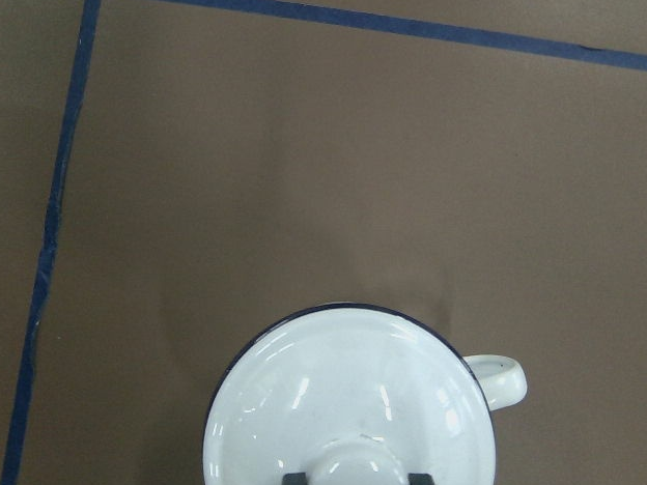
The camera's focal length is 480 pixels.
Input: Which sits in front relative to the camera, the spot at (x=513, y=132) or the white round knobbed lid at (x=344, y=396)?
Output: The white round knobbed lid at (x=344, y=396).
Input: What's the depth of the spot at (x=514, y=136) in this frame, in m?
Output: ~0.28 m.
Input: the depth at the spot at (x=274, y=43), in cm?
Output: ~29 cm.
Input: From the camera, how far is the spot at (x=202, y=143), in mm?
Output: ~288 mm.
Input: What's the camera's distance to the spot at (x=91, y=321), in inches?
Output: ~11 in.
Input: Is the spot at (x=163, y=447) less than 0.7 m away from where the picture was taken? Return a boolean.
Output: True
